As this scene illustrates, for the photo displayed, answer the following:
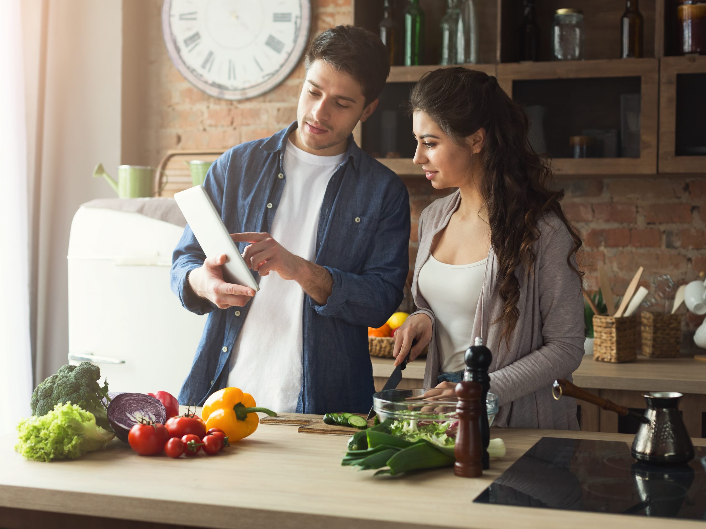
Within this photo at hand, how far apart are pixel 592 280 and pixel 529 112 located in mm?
802

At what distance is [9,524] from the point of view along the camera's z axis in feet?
3.99

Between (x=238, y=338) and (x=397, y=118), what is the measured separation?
4.76 feet

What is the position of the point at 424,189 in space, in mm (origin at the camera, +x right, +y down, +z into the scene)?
(320, -338, 3291)

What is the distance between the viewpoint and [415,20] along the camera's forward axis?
2.99 m

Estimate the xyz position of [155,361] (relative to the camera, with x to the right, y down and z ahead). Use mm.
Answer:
(-754, 370, 2806)

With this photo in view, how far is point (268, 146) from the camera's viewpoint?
1964 millimetres

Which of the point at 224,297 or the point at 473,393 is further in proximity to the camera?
the point at 224,297

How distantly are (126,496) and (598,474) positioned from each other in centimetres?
74

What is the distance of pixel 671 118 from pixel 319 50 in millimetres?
1500

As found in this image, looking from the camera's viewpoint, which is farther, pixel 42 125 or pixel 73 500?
pixel 42 125

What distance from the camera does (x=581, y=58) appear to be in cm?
284

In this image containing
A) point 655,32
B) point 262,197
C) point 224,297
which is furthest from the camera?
point 655,32

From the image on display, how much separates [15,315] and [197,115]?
1.22 meters

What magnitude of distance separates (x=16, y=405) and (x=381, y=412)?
223 centimetres

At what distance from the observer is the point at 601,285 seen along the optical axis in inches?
113

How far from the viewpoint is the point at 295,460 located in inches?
50.4

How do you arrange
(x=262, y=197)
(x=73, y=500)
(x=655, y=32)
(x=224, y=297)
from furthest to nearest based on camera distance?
(x=655, y=32), (x=262, y=197), (x=224, y=297), (x=73, y=500)

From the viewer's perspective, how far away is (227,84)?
3445mm

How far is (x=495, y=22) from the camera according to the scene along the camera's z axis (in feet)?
10.3

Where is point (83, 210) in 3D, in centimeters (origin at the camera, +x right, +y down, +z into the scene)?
(-105, -21, 287)

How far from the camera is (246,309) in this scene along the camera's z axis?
73.1 inches

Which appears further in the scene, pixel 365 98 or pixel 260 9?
pixel 260 9
